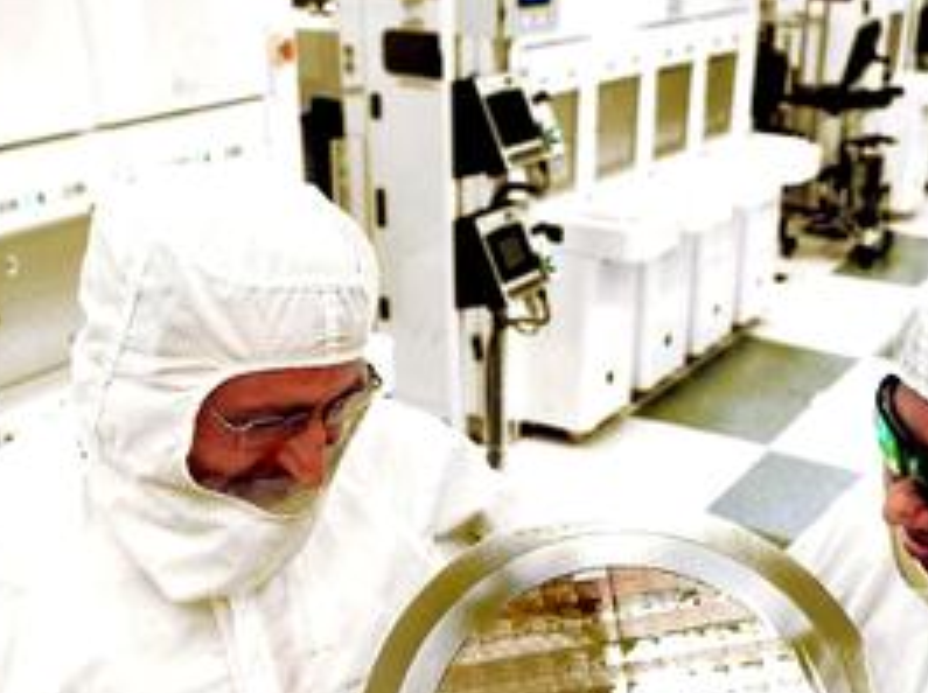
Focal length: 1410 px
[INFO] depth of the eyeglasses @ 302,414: 105.8 cm
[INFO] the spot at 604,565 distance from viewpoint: 104.7 cm
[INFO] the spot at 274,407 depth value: 104.9 cm
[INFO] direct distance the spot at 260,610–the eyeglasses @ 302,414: 18.1 cm
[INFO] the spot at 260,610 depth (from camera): 114.3 cm
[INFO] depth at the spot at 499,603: 103.9 cm
